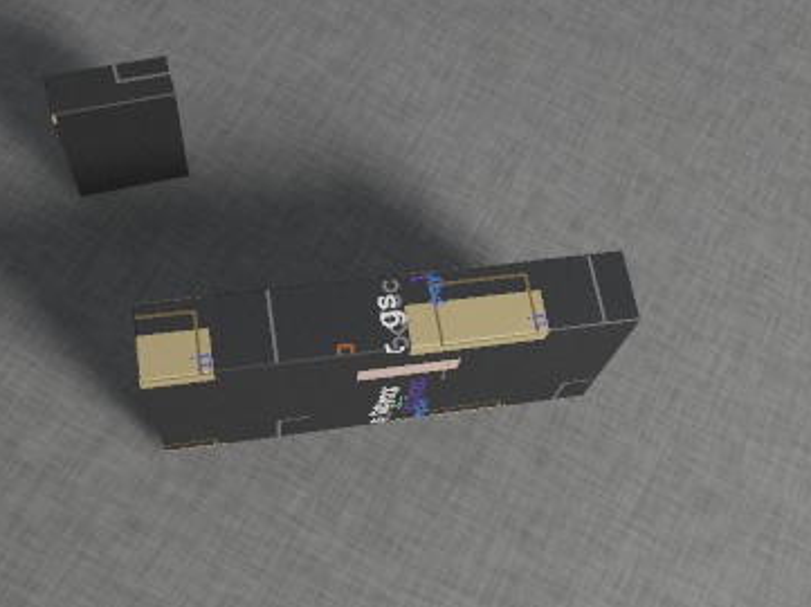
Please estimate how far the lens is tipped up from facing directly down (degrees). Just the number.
24
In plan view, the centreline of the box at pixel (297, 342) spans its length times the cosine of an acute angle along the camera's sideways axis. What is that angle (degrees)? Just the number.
9
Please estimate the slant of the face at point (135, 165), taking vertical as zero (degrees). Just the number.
0
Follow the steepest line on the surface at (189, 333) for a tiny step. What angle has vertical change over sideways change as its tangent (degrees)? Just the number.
0
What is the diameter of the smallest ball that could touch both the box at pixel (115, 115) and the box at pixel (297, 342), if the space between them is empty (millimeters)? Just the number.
137
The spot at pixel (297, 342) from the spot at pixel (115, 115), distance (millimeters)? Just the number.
192
